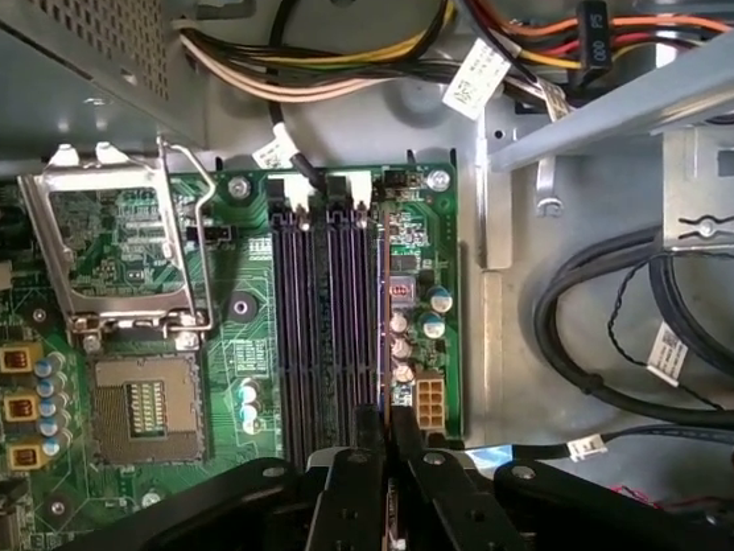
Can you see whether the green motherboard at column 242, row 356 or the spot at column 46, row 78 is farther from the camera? The green motherboard at column 242, row 356 is further away.
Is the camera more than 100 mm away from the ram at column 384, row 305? Yep.
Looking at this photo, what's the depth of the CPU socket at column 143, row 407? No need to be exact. Close to 191 mm.
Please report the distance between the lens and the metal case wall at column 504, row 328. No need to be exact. 211 mm from the camera.
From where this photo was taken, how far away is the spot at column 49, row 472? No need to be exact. Around 192 mm.
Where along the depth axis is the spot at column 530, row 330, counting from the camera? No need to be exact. Approximately 212 mm.
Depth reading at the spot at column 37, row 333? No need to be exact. Depth: 188 mm.
